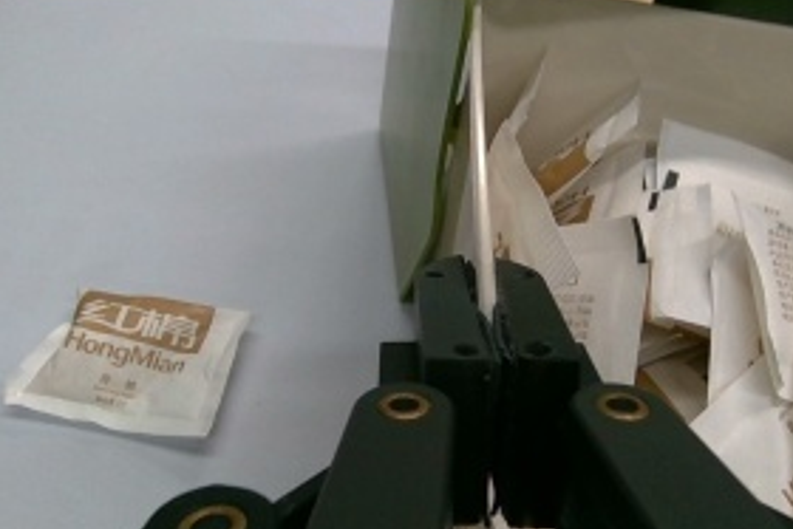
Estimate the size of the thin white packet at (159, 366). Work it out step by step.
Actual size ≈ 6.2 cm
Edges: (41, 347), (228, 378)
Size in the image = √((228 − 41)² + (378 − 347)²) = 190 px
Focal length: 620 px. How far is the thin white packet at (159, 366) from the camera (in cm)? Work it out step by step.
Distance = focal length × actual size ÷ size in the image = 620 × 6.2 ÷ 190 = 20.2 cm
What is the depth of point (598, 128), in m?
0.186
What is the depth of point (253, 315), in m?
0.225
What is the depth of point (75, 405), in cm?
19.2
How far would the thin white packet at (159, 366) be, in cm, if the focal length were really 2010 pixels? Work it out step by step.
Distance = focal length × actual size ÷ size in the image = 2010 × 6.2 ÷ 190 = 65.6 cm
